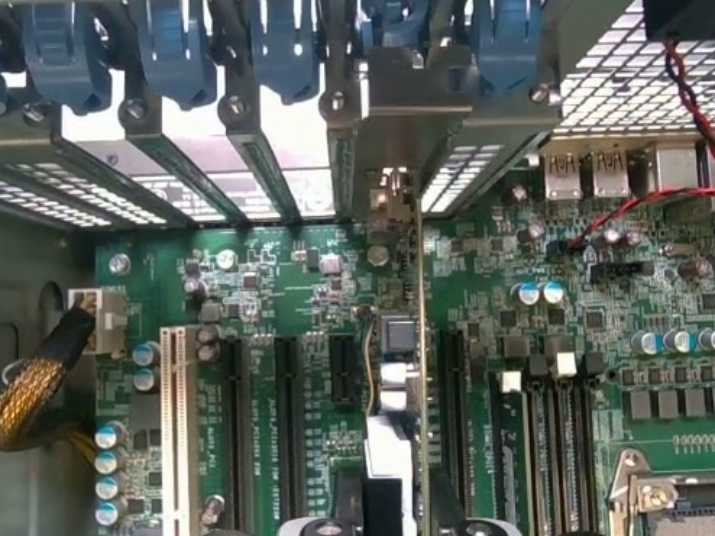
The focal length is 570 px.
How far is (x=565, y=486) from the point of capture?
8.41 inches

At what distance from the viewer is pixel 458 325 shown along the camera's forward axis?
0.722 feet

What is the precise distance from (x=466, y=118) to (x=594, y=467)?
0.160 meters

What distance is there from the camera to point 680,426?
0.217 m

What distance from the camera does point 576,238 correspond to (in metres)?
0.209

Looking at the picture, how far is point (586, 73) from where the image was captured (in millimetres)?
142

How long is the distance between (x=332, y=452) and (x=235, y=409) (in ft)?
0.132

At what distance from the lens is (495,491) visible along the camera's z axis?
0.702ft

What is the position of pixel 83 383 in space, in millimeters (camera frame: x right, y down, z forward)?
(-103, 43, 211)

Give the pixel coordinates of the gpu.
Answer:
(416, 352)

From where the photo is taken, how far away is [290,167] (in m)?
0.149

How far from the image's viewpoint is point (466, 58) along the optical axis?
109mm

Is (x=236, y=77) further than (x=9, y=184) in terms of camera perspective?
No

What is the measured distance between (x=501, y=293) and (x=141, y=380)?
0.463 ft

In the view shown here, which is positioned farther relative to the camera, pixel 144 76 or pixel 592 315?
pixel 592 315

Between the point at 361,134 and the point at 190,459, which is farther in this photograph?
the point at 190,459

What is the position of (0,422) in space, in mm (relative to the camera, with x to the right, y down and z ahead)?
(-95, 41, 149)

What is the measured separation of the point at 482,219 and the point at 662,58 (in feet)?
0.318
